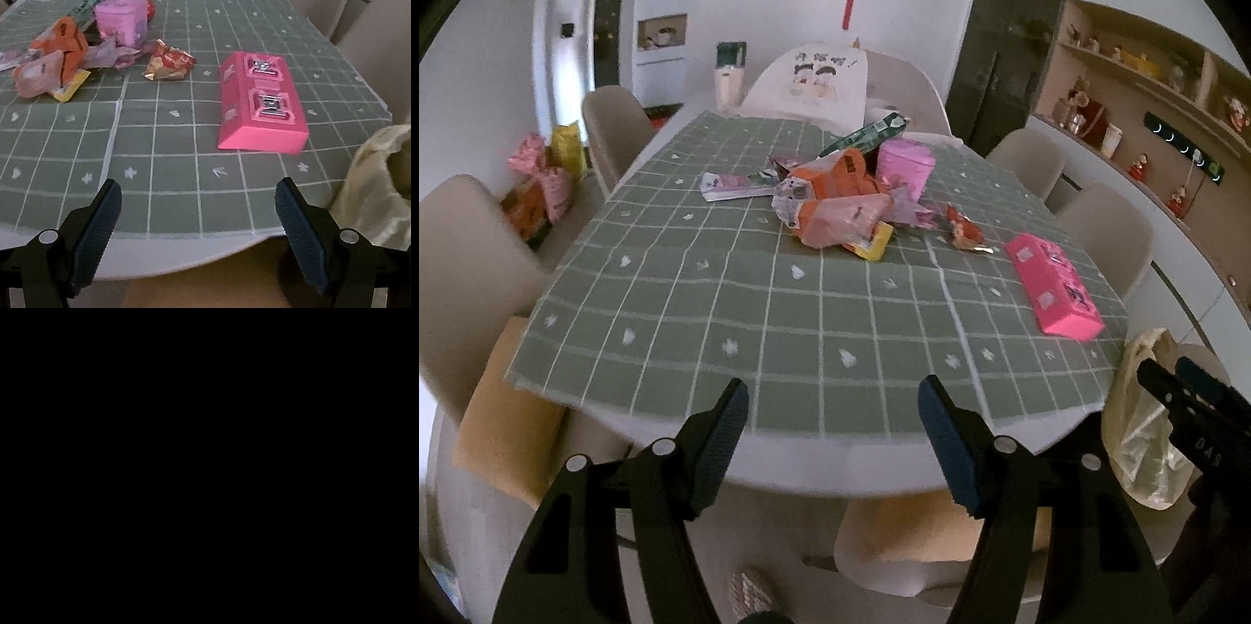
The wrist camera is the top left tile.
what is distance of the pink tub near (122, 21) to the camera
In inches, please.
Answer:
Approx. 16.3in
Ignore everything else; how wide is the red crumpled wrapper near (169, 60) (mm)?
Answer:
Approx. 64mm
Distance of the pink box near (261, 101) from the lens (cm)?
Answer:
Approx. 31.8cm
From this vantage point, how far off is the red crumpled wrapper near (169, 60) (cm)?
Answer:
Approx. 41.5cm
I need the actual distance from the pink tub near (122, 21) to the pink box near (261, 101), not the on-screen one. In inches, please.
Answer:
Approx. 10.3in
